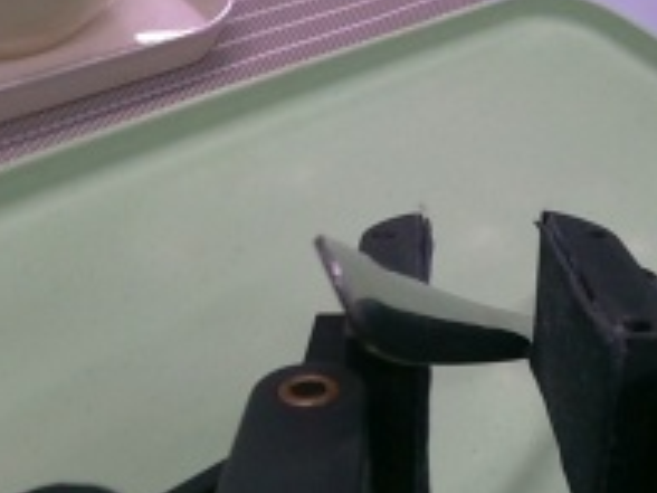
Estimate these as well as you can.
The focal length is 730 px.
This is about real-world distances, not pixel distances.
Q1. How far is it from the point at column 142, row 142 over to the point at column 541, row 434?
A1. Around 14.1cm

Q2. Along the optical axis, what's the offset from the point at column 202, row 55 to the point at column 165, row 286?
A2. Around -7.0cm

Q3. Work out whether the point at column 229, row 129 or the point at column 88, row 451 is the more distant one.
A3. The point at column 229, row 129

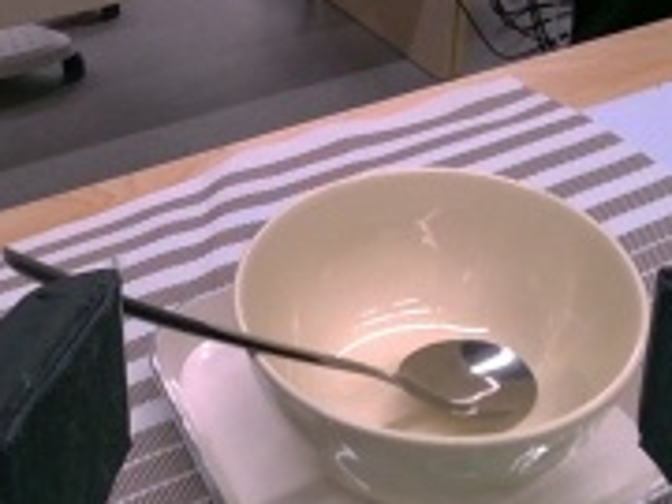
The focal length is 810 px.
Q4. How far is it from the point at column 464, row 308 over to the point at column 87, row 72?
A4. Around 166.4cm

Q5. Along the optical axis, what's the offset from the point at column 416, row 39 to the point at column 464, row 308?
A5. Around -151.5cm

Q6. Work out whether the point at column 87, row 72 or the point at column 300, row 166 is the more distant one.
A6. The point at column 87, row 72

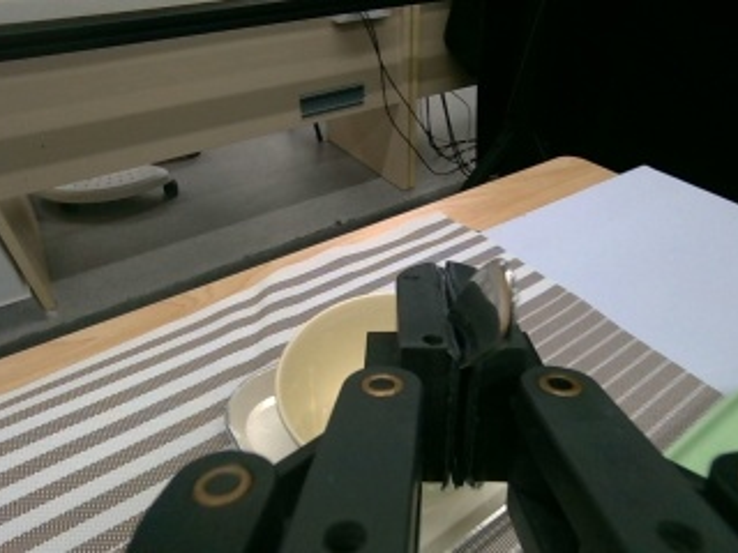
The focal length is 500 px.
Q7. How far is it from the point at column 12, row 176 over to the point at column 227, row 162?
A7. Around 89.0cm

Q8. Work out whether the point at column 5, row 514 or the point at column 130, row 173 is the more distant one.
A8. The point at column 130, row 173

